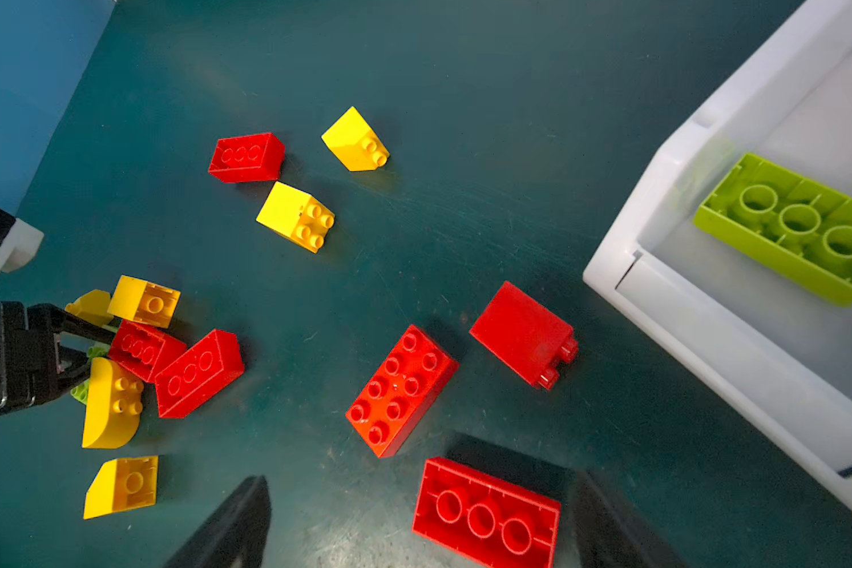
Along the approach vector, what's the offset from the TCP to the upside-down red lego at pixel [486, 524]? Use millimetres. Roughly 49 millimetres.
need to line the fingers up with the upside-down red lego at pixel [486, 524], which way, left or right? I'm going with right.
